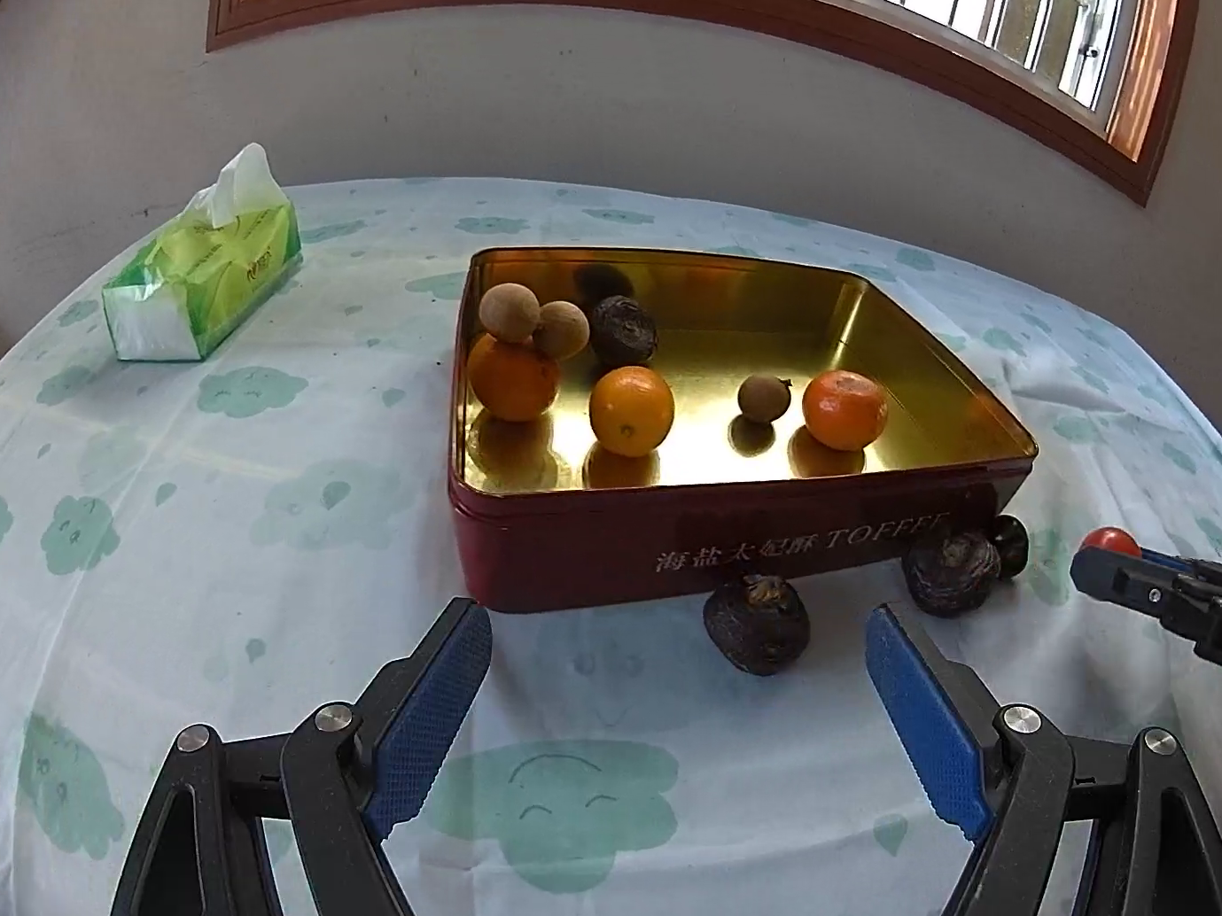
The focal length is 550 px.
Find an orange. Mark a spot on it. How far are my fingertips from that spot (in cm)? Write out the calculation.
Where the fingertips would meet: at (677, 599), depth ≈ 13.1 cm
Orange: at (632, 402), depth ≈ 21.0 cm
Forward = object depth - fingertip depth = 21.0 - 13.1 = 7.9 cm
Right of the fingertips ≈ -1.8 cm
Down from the fingertips ≈ -5.6 cm
Total distance = √(forward² + right² + down²) = √(7.9² + (-1.8)² + (-5.6)²) = 9.8 cm
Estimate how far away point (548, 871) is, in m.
0.106
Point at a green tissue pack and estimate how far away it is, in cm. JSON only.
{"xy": [229, 250], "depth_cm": 23.0}
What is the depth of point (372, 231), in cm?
38.1
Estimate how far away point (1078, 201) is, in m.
0.654
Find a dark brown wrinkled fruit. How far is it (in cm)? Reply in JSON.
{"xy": [622, 329], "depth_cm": 26.4}
